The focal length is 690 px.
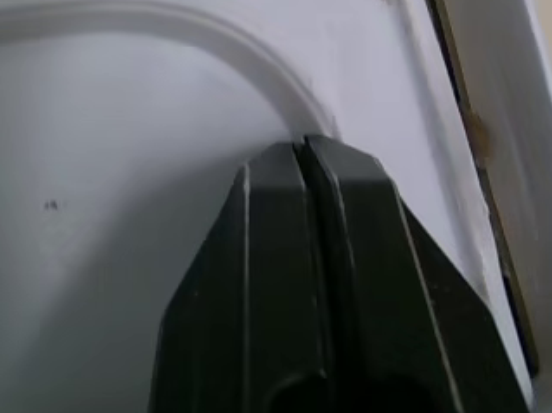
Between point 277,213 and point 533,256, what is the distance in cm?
6.4

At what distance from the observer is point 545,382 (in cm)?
12.2

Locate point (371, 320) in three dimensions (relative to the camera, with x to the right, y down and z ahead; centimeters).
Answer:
(0.8, 1.0, 6.3)

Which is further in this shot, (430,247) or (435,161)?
(435,161)

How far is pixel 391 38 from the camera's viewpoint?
0.364 ft

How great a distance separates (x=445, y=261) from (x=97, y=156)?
0.151 feet

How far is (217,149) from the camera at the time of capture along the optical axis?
0.097m

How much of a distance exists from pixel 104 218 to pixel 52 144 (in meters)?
0.012

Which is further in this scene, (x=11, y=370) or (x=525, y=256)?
(x=525, y=256)

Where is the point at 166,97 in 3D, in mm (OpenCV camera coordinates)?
(-15, -15, 94)

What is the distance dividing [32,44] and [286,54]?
3.7 cm

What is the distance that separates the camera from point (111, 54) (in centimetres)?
9.0

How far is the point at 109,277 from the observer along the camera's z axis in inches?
3.45

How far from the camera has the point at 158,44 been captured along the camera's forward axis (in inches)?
3.65

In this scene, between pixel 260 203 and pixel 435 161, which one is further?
pixel 435 161

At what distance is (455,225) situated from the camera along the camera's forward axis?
0.370ft

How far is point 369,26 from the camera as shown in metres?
0.109

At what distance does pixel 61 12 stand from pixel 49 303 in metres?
0.037

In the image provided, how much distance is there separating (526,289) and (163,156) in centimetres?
6.8

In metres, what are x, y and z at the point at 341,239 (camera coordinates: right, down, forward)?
(0.006, 0.003, 0.069)

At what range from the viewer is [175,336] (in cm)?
6.3
